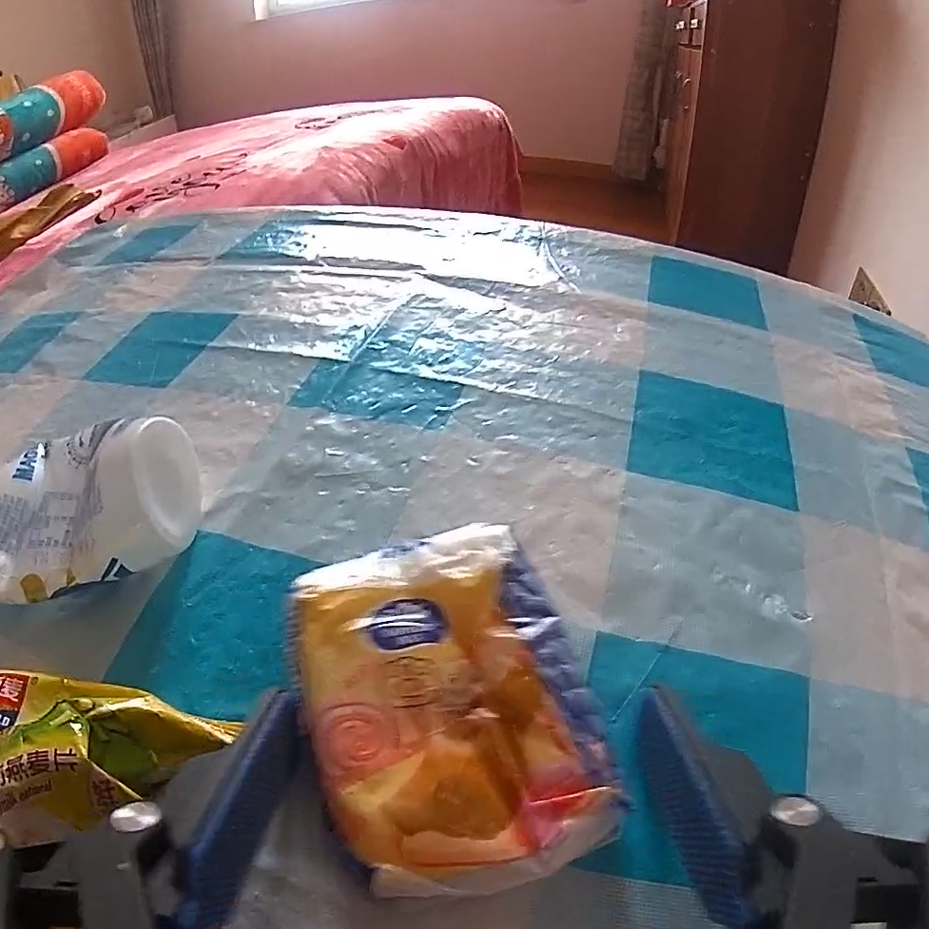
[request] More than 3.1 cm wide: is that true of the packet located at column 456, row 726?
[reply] Yes
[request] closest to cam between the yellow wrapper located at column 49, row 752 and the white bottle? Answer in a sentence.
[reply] It looks like the yellow wrapper is nearer.
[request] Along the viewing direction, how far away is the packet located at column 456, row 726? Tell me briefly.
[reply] 10.7 cm, roughly.
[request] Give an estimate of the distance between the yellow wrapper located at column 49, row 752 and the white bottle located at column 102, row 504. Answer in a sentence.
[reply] It's about 6.8 cm.
